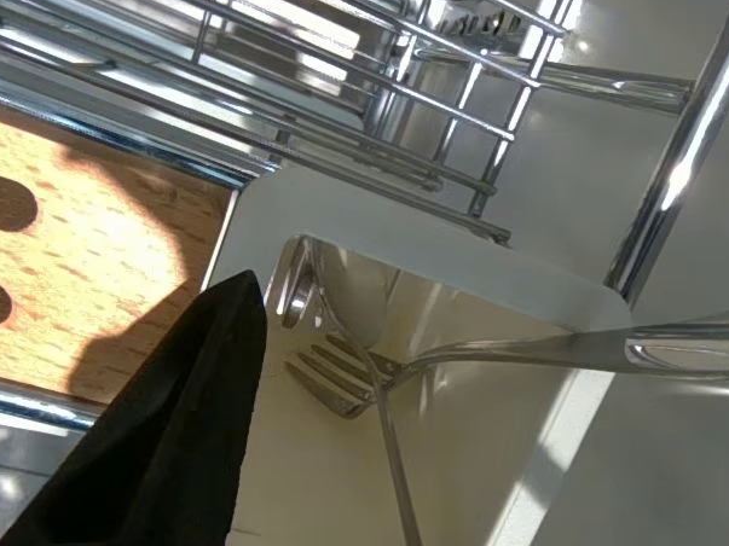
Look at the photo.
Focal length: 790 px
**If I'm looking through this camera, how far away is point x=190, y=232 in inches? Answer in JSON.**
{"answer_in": 7.3}

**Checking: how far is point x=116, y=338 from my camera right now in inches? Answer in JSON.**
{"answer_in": 7.5}

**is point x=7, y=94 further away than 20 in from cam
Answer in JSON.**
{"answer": false}

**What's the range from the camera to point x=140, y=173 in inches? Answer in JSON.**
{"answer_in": 7.1}

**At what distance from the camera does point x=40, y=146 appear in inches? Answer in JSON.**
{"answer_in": 7.0}

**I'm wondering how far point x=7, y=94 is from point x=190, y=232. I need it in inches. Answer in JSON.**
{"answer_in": 1.7}

